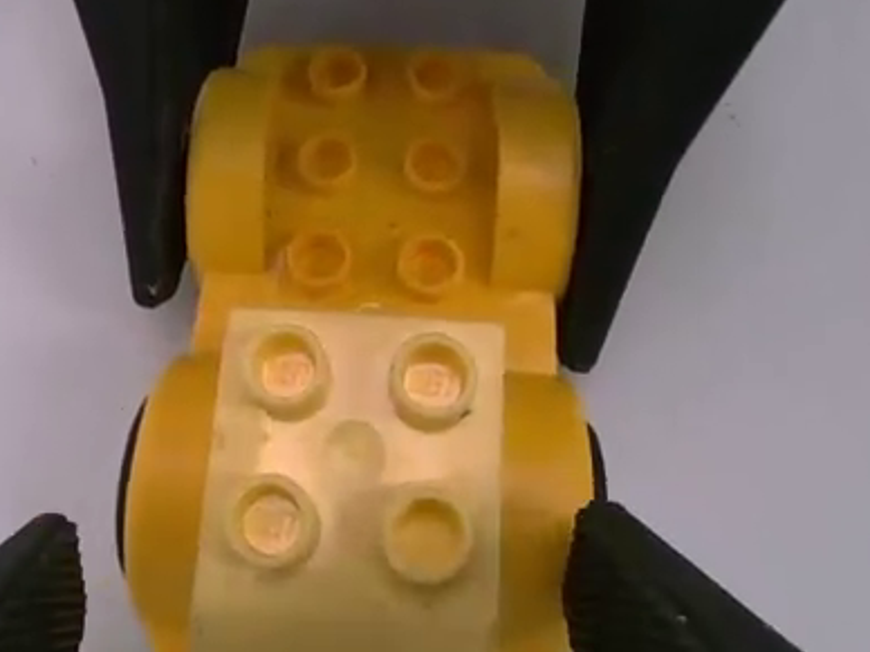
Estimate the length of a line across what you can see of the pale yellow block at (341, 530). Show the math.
True span ≈ 3.1 cm
Opposite edges: (202, 525), (498, 537)
Apparent span = √((498 - 202)² + (537 - 525)²) = 296 px
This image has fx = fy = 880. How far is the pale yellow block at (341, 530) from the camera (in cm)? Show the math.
Depth = focal length × true span / apparent span = 880 × 3.1 / 296 = 9.2 cm
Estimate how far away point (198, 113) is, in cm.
12.7
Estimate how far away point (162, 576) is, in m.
0.103
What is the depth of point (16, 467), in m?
0.138
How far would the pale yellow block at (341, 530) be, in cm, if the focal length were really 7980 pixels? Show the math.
Depth = focal length × true span / apparent span = 7980 × 3.1 / 296 = 83.6 cm
